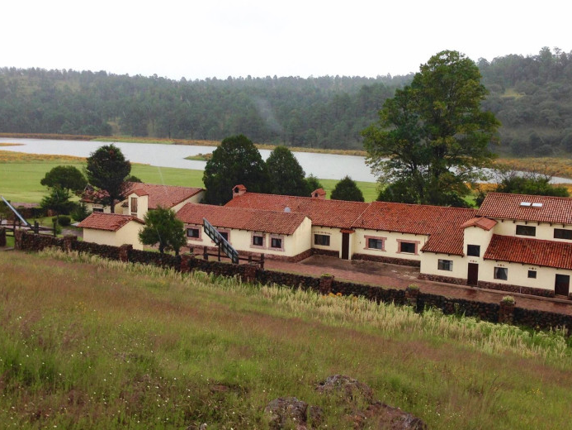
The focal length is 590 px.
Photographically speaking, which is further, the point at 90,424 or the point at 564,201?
the point at 564,201

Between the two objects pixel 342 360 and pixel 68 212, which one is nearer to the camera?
pixel 342 360

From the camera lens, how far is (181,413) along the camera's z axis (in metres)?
8.39

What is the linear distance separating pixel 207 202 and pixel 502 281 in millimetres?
23741

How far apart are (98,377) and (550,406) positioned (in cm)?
878

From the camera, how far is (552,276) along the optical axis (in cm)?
2964

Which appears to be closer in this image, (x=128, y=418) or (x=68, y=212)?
(x=128, y=418)

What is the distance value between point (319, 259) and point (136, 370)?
2825 centimetres

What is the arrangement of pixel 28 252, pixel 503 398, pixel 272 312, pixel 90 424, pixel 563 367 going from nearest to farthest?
pixel 90 424, pixel 503 398, pixel 563 367, pixel 272 312, pixel 28 252

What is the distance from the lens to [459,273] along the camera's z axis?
3215cm

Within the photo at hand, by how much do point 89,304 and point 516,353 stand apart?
12.6 meters

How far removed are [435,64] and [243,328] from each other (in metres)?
37.5

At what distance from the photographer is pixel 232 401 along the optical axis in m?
9.03

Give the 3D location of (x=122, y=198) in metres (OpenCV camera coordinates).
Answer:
(-12.63, -1.31, 45.39)

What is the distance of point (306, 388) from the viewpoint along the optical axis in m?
10.1

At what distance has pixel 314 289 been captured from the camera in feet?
87.5

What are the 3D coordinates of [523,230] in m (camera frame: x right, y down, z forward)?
(12.75, 0.82, 32.16)

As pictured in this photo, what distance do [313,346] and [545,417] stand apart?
4950mm

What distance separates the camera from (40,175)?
72.6 metres

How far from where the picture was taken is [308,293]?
25963mm

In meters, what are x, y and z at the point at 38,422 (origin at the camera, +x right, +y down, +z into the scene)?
(-3.13, 2.63, 7.40)

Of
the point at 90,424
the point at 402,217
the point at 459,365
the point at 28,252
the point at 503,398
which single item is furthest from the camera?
the point at 402,217

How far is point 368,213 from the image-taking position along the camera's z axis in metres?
38.2
